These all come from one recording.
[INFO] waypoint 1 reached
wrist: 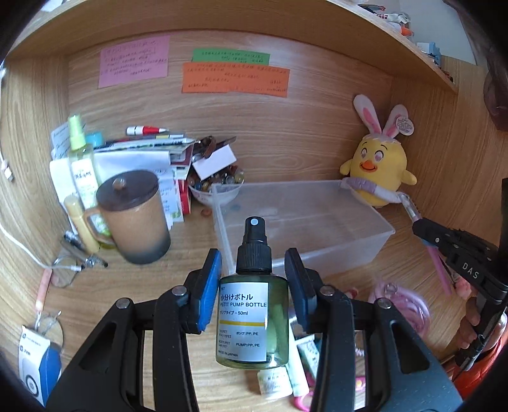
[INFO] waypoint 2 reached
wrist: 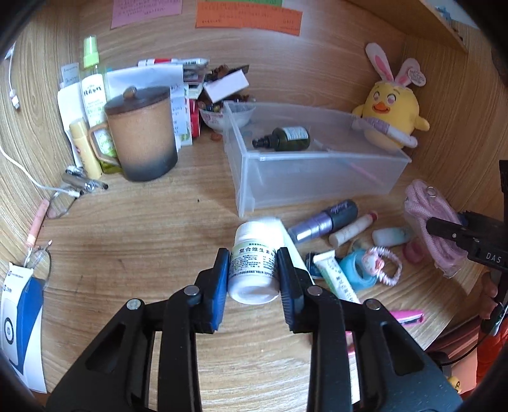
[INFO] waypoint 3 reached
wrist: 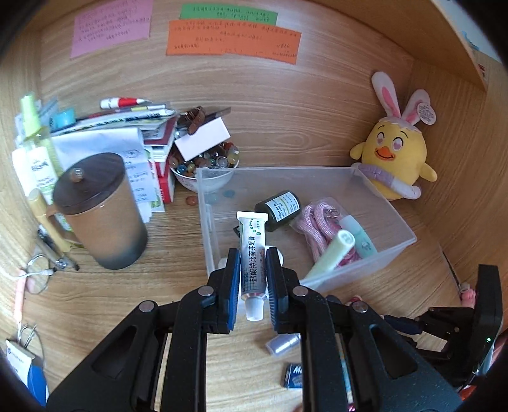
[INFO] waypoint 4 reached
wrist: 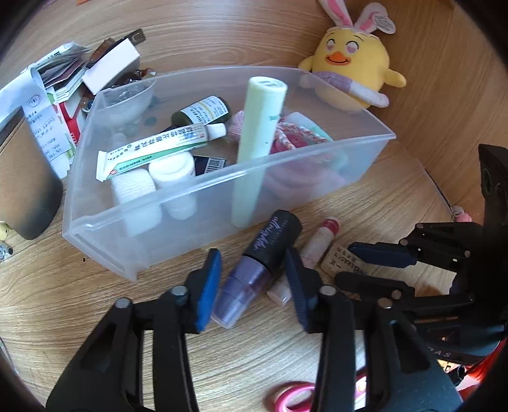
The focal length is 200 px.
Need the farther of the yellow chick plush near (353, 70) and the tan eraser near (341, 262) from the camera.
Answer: yellow chick plush
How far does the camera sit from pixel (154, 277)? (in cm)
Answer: 11.9
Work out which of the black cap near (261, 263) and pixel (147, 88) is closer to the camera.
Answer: black cap near (261, 263)
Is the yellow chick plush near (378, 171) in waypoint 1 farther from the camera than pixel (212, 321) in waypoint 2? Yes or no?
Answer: Yes
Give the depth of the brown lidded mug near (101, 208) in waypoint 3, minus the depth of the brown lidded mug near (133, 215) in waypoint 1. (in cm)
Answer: -6.3
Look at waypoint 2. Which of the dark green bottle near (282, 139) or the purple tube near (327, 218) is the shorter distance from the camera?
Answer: purple tube
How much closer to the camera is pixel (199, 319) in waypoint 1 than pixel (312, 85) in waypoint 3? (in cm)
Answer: 22.8
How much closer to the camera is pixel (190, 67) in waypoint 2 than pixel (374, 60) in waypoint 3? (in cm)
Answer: 4.9
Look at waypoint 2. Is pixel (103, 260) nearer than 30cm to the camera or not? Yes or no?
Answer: Yes
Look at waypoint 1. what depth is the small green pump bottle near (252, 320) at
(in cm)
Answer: 7.8
